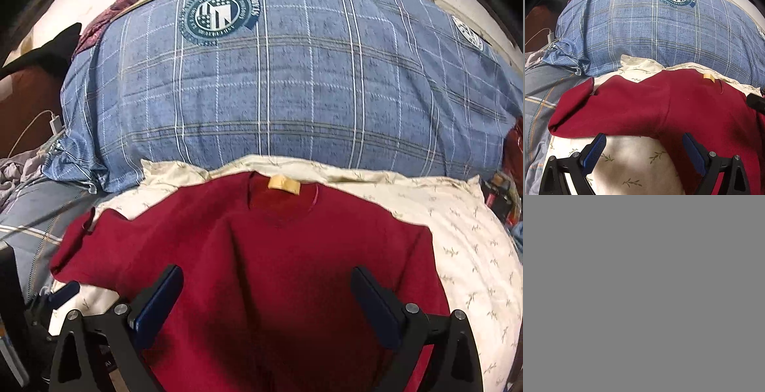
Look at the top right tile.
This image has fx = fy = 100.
Of the surface at column 670, row 77 and the surface at column 634, row 43, the camera is farther from the surface at column 634, row 43.
Of the surface at column 595, row 77 and the surface at column 600, row 122, the camera is farther from the surface at column 595, row 77.
Of the surface at column 729, row 111 and the surface at column 700, row 163, the camera is farther from the surface at column 729, row 111.
Measured in 3D, the distance from the surface at column 595, row 77 to the surface at column 634, row 43 is 18.8 cm.
As the crow flies, the surface at column 729, row 111 to the surface at column 670, row 77 is 17.2 cm.
As the crow flies, the surface at column 700, row 163 to the surface at column 608, row 109 is 15.6 cm.
The z-distance from the camera to the surface at column 608, row 109 is 16.7 cm.
